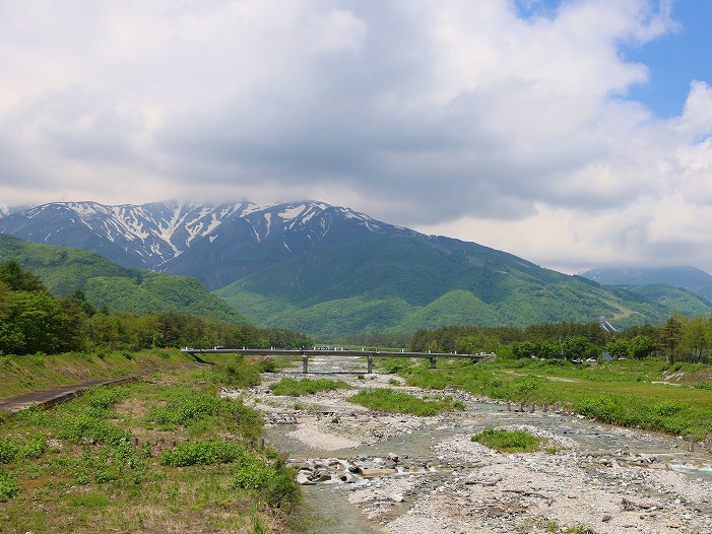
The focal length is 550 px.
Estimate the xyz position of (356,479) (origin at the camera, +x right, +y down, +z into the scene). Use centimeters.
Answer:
(9, 1262, 3127)

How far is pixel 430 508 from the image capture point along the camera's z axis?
2510cm

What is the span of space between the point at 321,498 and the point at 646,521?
1553 centimetres

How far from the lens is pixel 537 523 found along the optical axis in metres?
22.2

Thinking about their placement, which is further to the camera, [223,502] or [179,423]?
[179,423]

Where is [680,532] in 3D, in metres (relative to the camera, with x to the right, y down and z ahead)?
(13.50, 11.08, 20.64)

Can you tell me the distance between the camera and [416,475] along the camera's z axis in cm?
3206

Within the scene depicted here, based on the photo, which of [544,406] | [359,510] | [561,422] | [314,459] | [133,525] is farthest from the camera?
[544,406]

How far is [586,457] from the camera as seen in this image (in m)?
36.4

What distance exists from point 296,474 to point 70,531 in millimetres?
14314

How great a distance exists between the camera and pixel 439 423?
5475cm

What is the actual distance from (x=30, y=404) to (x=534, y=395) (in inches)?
2241

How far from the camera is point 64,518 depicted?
796 inches

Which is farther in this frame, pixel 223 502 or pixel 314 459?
pixel 314 459

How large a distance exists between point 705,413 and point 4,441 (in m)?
54.5

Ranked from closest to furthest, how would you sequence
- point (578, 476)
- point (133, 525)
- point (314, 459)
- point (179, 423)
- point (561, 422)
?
point (133, 525)
point (578, 476)
point (314, 459)
point (179, 423)
point (561, 422)

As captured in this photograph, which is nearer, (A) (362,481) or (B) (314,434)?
(A) (362,481)

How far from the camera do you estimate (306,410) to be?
64.1m

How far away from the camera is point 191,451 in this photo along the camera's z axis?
3079 cm

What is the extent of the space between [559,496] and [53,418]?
3355 cm

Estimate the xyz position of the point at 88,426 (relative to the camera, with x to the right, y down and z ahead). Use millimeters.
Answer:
(-17069, 10542, 36342)

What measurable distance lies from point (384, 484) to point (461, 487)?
171 inches

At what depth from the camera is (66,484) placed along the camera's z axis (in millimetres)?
24452
